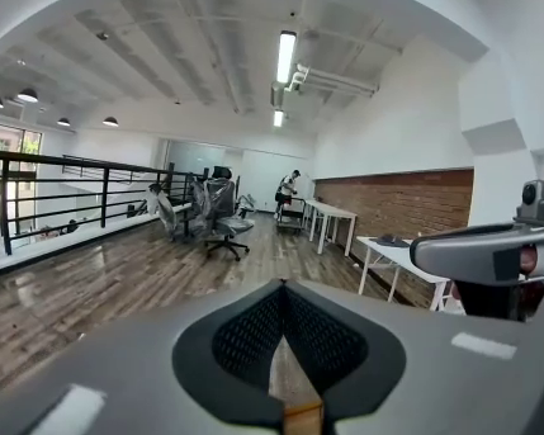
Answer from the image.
Along the viewing direction, how far away is point (233, 45) in feet?
About 8.1 feet
Work out how far point (427, 65) is from point (412, 299). Use feet.
About 8.0 feet
Is the camera more than 4 feet away from point (412, 299)?
Yes
